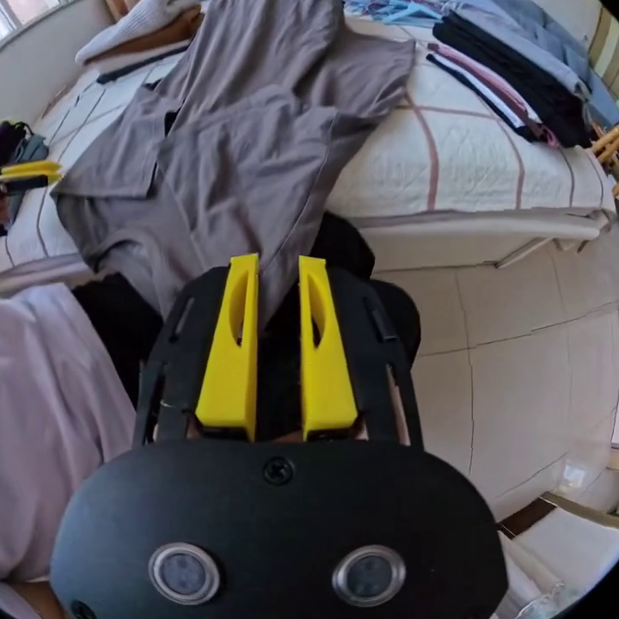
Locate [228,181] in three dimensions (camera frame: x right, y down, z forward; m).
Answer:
(-0.101, -0.162, 0.268)

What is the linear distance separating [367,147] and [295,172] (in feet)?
0.377

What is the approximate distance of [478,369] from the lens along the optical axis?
31.11 inches

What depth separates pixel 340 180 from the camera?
0.996 ft

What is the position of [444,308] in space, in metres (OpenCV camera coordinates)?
(0.513, 0.001, 0.842)

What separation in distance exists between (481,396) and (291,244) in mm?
947

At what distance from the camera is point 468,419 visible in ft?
2.480

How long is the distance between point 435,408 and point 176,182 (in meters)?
0.969

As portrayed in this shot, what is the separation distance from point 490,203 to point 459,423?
77.9cm

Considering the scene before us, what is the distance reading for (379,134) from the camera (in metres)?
0.281

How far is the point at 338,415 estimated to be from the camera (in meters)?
0.064

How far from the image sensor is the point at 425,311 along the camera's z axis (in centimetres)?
84.3

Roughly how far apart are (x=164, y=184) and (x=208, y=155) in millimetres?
77

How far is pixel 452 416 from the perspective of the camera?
764mm

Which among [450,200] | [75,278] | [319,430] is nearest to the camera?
[319,430]

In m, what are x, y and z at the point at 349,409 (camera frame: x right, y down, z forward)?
(0.012, 0.029, 0.066)

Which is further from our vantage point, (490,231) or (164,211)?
(490,231)

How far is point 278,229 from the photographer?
25.9cm

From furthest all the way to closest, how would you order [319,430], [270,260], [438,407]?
[438,407] > [270,260] > [319,430]

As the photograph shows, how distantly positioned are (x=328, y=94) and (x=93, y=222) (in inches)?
17.48

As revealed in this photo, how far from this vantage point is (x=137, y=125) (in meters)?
0.277

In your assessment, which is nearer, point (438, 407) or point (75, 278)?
point (75, 278)

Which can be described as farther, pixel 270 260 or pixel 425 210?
pixel 425 210
